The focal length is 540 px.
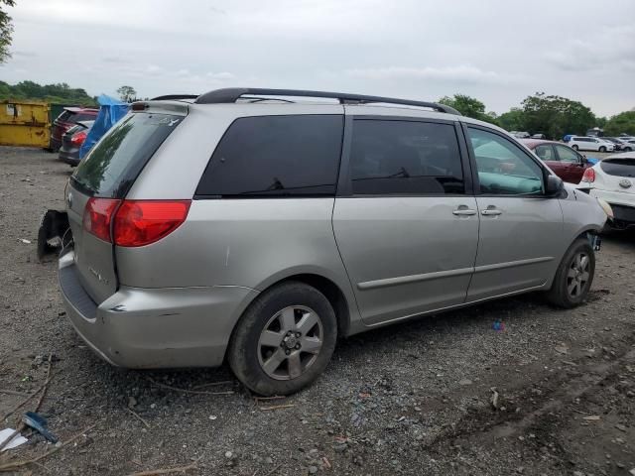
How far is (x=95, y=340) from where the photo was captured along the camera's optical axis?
290cm

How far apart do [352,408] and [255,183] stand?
143 cm

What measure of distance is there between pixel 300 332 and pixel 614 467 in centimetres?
180

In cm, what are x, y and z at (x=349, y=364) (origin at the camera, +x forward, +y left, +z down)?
(377, -22, 88)

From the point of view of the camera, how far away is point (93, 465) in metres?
2.60

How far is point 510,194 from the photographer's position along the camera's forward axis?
14.3 ft

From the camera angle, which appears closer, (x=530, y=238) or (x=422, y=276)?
(x=422, y=276)

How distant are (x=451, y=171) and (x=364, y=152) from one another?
2.71ft

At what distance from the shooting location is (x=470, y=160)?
4.09 meters

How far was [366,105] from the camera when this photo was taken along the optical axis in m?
3.66

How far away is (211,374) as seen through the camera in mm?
3508

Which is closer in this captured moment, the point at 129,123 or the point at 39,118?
the point at 129,123

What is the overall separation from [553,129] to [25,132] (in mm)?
71299

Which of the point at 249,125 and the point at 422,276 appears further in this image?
the point at 422,276

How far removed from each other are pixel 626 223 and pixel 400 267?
5.82 meters

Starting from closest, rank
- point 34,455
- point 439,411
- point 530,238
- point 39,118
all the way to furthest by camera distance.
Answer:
point 34,455 → point 439,411 → point 530,238 → point 39,118

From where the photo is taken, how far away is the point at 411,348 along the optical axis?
13.4 ft

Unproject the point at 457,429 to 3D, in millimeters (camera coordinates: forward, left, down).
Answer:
(3045, -786, 1075)

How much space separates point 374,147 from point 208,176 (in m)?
1.21

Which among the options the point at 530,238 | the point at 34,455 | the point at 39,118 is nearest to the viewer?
the point at 34,455

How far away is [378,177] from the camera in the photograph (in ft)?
11.6

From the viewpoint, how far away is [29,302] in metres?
4.57

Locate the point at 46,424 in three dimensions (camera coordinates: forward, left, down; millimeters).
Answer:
(2891, 1442, 994)
